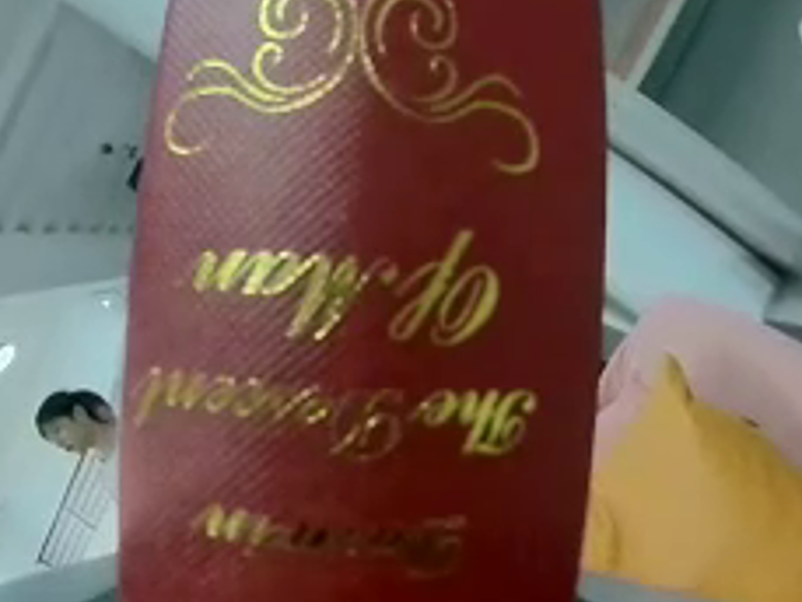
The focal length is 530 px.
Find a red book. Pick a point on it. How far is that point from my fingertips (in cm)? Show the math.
Where the fingertips would meet: pixel (323, 541), depth ≈ 10.7 cm
Red book: pixel (365, 313), depth ≈ 5.8 cm
Forward = object depth − fingertip depth = 5.8 − 10.7 = -4.9 cm
Right of the fingertips ≈ 0.8 cm
Down from the fingertips ≈ -5.1 cm
Total distance = √(forward² + right² + down²) = √((-4.9)² + 0.8² + (-5.1)²) = 7.1 cm
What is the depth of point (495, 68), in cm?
6.3
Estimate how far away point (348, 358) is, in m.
0.06
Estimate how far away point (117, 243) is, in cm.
344.4
